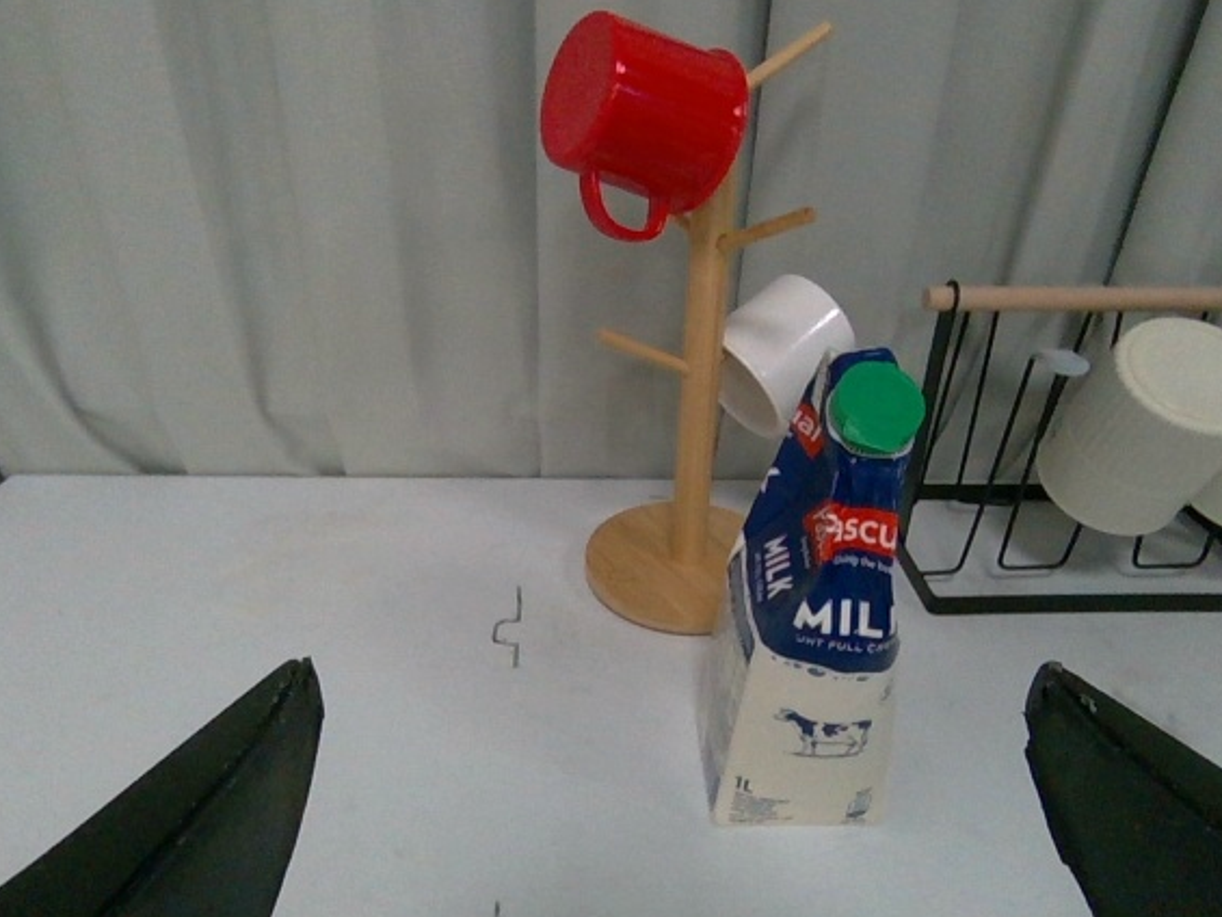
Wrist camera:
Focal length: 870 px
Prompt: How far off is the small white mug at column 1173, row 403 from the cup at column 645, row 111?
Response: Measured point to point, the cup at column 645, row 111 and the small white mug at column 1173, row 403 are 28.7 cm apart.

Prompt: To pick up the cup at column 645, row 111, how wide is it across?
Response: Measured across, the cup at column 645, row 111 comes to 8.9 cm.

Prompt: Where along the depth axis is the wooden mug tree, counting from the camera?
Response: The camera's distance to the wooden mug tree comes out to 53.2 cm.

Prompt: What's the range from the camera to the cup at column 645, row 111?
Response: The distance from the camera to the cup at column 645, row 111 is 35.2 cm.

